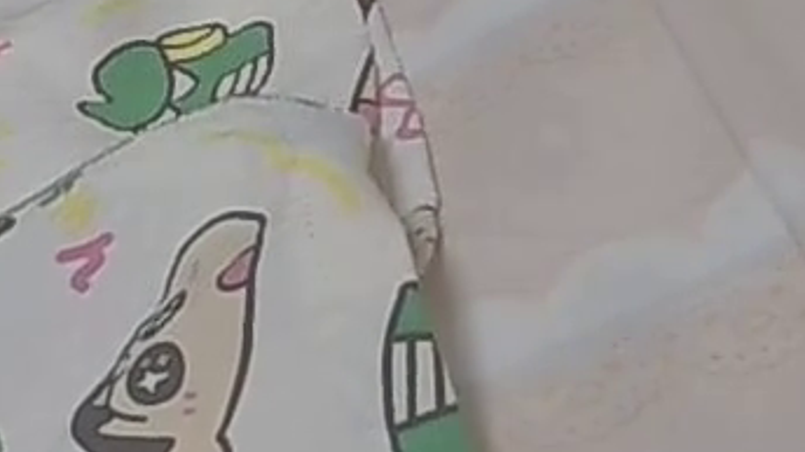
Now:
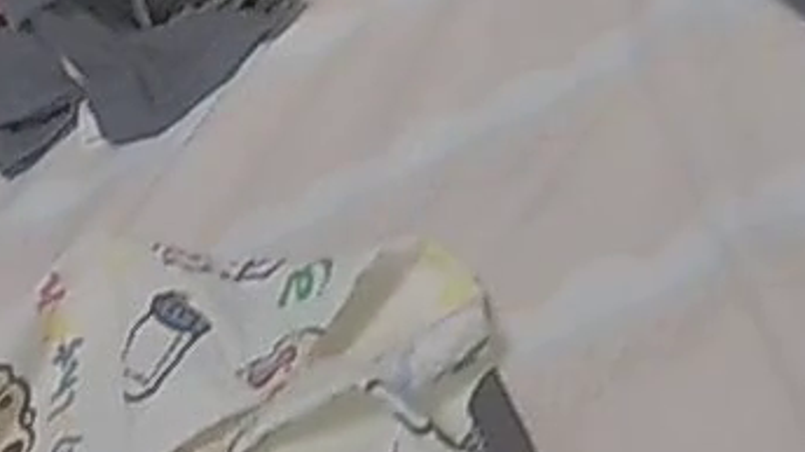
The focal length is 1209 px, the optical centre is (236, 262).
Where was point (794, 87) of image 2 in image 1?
out of view
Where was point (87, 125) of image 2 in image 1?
out of view
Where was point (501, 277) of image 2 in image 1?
out of view
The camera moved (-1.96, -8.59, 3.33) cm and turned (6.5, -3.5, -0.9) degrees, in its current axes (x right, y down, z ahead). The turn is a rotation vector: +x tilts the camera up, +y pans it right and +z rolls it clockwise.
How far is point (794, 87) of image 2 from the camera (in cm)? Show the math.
In image 1: out of view, so can't triangulate
Estimated depth ≈ 28.1 cm
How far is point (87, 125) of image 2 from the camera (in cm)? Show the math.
In image 1: out of view, so can't triangulate
Estimated depth ≈ 43.6 cm
